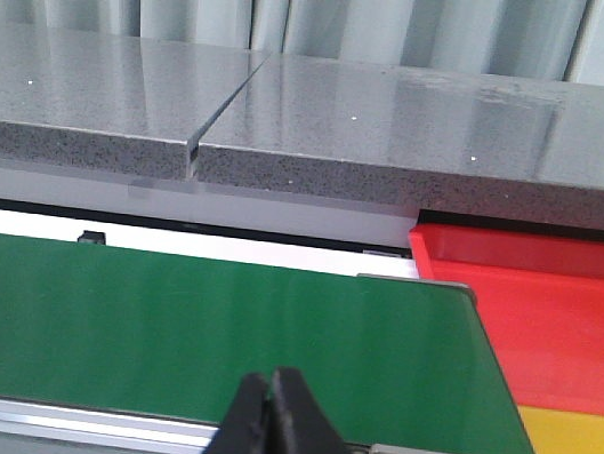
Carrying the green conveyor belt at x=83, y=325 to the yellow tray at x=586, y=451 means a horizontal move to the right in the frame.
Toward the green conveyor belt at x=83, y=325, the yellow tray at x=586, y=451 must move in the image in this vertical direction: up.
